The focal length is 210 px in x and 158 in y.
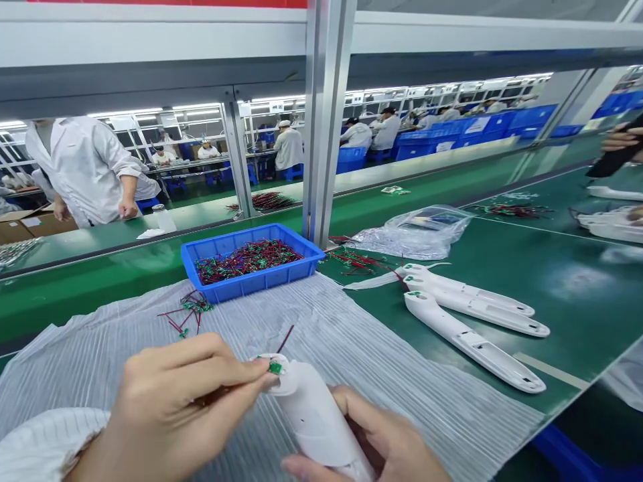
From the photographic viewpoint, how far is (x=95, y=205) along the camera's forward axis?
26.30 inches

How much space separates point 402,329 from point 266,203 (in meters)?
0.639

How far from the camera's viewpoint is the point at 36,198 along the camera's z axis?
6.090 feet

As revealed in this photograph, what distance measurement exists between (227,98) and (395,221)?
0.548 m

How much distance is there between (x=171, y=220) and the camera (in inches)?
23.28

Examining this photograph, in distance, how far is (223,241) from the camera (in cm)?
44.3

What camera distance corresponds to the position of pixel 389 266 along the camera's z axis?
50.1 centimetres

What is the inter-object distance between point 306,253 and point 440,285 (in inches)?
8.15

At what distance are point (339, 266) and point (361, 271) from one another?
0.127ft

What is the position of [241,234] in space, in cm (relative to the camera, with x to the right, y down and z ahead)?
(-17.3, -1.9, 46.3)

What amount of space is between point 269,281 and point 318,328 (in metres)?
0.119

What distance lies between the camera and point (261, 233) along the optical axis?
0.493 m

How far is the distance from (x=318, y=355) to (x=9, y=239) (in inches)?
91.93

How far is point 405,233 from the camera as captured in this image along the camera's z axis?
54.1 cm

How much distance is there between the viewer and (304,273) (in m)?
0.426

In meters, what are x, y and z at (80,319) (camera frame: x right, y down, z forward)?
(-0.380, 0.181, 0.231)

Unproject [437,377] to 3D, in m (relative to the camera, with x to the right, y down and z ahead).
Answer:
(0.116, 0.199, 0.307)

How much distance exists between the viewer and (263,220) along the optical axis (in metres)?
0.761
